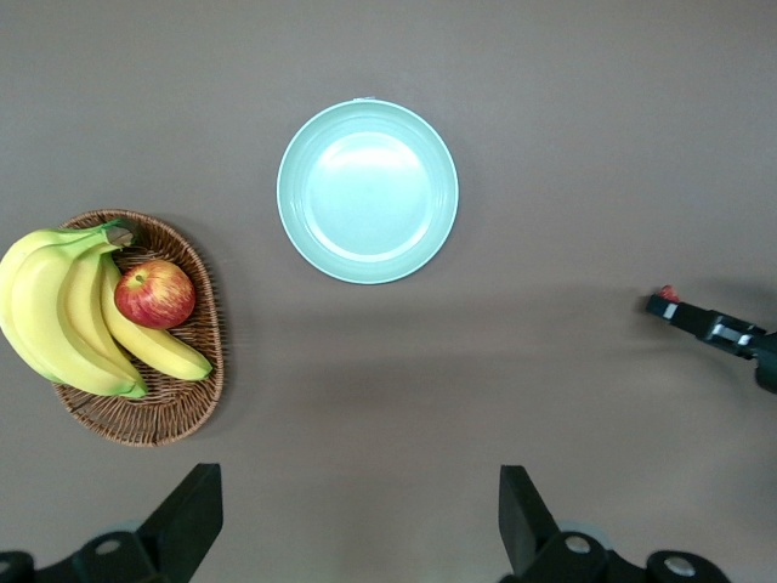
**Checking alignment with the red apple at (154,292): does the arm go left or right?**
Left.

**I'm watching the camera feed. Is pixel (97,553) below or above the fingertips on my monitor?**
Below.

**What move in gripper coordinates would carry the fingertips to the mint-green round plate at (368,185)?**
1.7 centimetres to the left, 15.5 centimetres up, 37.8 centimetres forward.

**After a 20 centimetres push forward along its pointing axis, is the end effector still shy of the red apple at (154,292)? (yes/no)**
Yes

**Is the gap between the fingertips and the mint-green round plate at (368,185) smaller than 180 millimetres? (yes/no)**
No

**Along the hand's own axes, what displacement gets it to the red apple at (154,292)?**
23.5 centimetres to the left, 3.9 centimetres up, 32.2 centimetres forward.

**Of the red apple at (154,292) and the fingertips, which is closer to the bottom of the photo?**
The fingertips.

